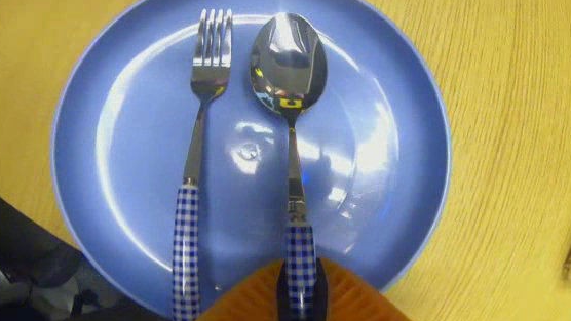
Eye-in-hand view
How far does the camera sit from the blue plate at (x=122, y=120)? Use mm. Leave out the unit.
163
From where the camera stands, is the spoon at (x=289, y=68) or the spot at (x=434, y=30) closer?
spoon at (x=289, y=68)
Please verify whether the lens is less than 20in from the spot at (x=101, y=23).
Yes.
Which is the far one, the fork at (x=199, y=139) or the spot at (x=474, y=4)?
spot at (x=474, y=4)
